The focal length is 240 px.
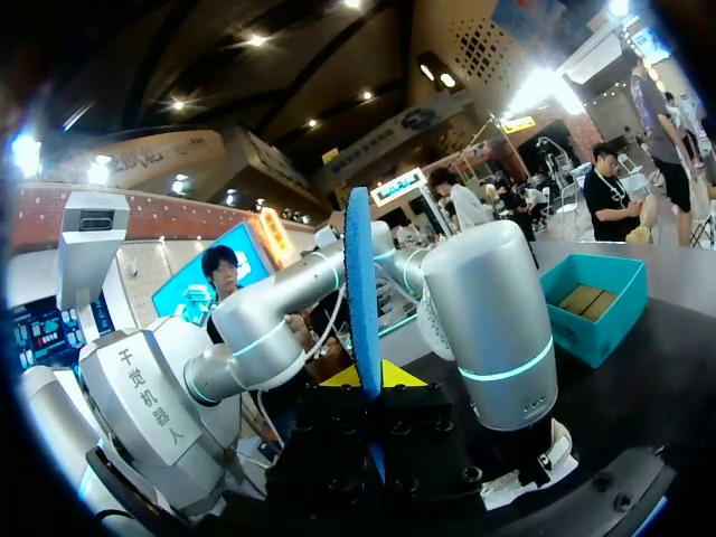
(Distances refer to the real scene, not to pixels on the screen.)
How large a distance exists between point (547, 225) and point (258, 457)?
16.763 feet

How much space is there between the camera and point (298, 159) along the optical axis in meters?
5.74

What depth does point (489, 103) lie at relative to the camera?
4333 millimetres

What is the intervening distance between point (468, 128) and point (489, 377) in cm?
686.3

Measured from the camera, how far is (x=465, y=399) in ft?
1.89

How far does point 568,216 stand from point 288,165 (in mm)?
6470

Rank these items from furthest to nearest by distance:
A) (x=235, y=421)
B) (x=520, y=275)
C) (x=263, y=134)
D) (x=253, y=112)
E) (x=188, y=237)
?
(x=263, y=134)
(x=253, y=112)
(x=188, y=237)
(x=235, y=421)
(x=520, y=275)

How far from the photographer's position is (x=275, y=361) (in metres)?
0.36

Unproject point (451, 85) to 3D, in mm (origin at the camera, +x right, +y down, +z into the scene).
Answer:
(2077, -5095, 4547)

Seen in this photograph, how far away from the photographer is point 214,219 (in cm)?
329.4

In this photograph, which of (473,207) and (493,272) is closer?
(493,272)

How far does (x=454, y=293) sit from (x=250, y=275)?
4.812ft

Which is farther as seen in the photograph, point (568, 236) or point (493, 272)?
point (568, 236)

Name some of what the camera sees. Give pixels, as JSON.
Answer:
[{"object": "black insole", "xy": [360, 280]}]

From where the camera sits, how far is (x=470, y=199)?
179.3 centimetres

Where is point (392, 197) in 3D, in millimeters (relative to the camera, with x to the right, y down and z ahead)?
(512, -2206, 6427)

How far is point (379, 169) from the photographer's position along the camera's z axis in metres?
6.19

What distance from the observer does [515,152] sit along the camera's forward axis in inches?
186.07
